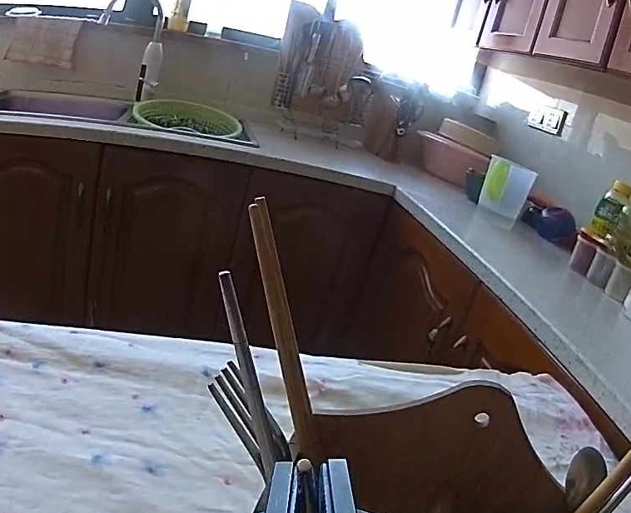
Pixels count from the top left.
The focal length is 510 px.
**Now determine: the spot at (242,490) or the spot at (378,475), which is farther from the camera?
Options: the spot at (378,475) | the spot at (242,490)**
the spot at (242,490)

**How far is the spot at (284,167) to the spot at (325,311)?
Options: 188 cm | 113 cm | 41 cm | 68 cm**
41 cm

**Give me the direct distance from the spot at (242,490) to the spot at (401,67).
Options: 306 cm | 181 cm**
181 cm

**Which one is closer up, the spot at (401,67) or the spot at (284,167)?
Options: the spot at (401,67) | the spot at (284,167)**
the spot at (284,167)

